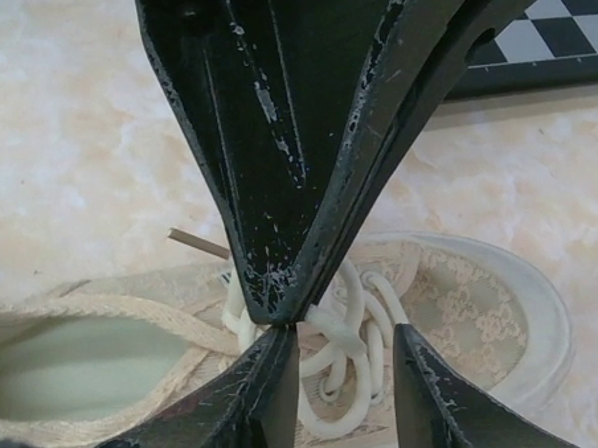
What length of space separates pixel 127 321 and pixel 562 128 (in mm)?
292

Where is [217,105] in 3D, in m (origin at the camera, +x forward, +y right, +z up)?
(0.139, -0.019, 0.028)

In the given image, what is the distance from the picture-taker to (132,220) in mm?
281

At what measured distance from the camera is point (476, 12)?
113 millimetres

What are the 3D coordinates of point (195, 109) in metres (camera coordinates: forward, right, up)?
(0.137, -0.023, 0.026)

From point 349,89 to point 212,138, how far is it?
0.038 meters

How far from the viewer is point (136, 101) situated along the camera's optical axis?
320 millimetres

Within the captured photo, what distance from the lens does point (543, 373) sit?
0.210 meters

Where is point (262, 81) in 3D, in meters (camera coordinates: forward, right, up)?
(0.130, -0.008, 0.031)

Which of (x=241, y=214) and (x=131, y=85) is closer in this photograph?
(x=241, y=214)

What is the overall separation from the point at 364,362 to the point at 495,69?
227 millimetres

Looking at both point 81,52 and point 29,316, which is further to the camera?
point 81,52

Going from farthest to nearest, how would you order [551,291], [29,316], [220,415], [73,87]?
1. [73,87]
2. [551,291]
3. [29,316]
4. [220,415]

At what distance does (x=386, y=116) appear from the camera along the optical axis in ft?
0.389

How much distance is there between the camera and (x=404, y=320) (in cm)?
20.8

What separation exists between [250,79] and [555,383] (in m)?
0.168

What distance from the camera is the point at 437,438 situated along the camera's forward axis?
0.253 ft

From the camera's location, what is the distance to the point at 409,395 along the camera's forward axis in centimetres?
10.6

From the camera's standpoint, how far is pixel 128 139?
30.6cm

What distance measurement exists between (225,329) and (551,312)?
0.432 ft

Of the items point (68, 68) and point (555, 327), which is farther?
point (68, 68)

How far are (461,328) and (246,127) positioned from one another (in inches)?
5.41

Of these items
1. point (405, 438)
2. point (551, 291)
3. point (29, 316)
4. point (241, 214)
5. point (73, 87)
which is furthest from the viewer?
point (73, 87)
